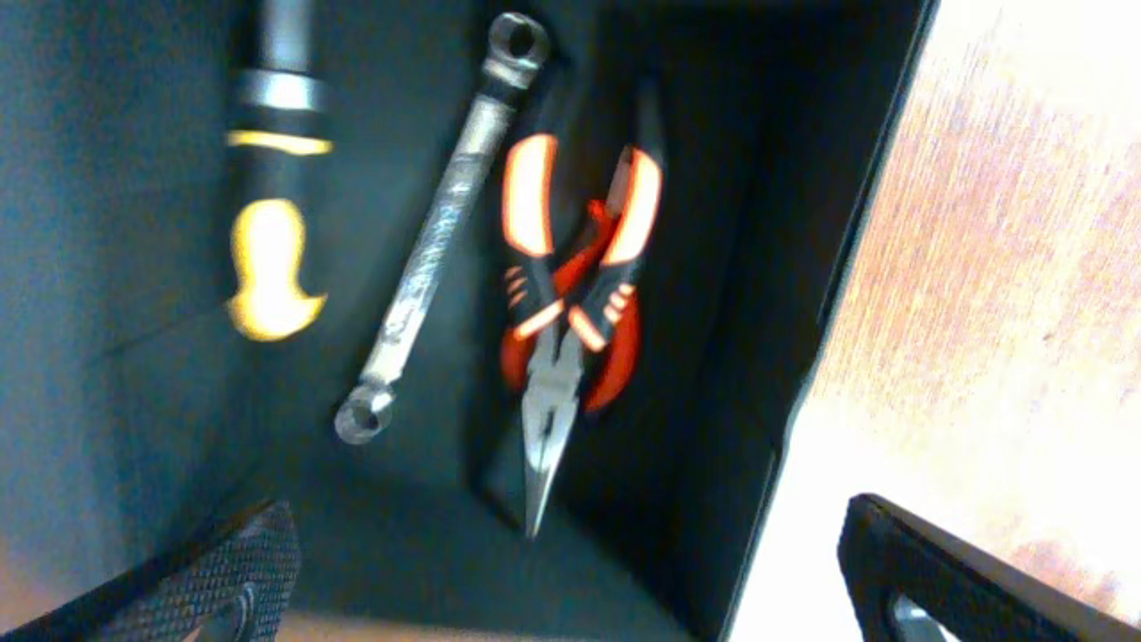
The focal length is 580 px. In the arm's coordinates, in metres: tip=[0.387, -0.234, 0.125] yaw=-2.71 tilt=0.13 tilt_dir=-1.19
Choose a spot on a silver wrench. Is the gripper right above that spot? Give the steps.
Silver wrench: pixel (512, 65)
Where the gripper would land: (567, 317)
Offset right in the picture ~ -0.019 m
Offset up in the picture ~ 0.081 m
Picture right, in the arm's axes = (cos(yaw), sin(yaw)) = (cos(-2.71), sin(-2.71)) = (-0.908, -0.418)
Picture up, in the arm's axes = (-sin(yaw), cos(yaw)) = (0.418, -0.908)
Move = offset right * picture right + offset up * picture up = -0.019 * (-0.908, -0.418) + 0.081 * (0.418, -0.908) = (0.051, -0.066) m
Target = tip + move = (0.387, -0.234) + (0.051, -0.066) = (0.438, -0.300) m
Distance to move = sqrt(0.051**2 + (-0.066)**2) = 0.083 m
Lined up (within 0.02 m)? 0.083 >= 0.02, so no
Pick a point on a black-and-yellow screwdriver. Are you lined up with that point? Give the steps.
Black-and-yellow screwdriver: pixel (275, 139)
Where the gripper would land: (567, 317)
Offset right in the picture ~ -0.091 m
Offset up in the picture ~ 0.058 m
Picture right, in the arm's axes = (cos(yaw), sin(yaw)) = (cos(-2.71), sin(-2.71)) = (-0.908, -0.418)
Picture up, in the arm's axes = (-sin(yaw), cos(yaw)) = (0.418, -0.908)
Move = offset right * picture right + offset up * picture up = -0.091 * (-0.908, -0.418) + 0.058 * (0.418, -0.908) = (0.107, -0.015) m
Target = tip + move = (0.387, -0.234) + (0.107, -0.015) = (0.494, -0.249) m
Distance to move = sqrt(0.107**2 + (-0.015)**2) = 0.108 m
Lined up (within 0.02 m)? 0.108 >= 0.02, so no
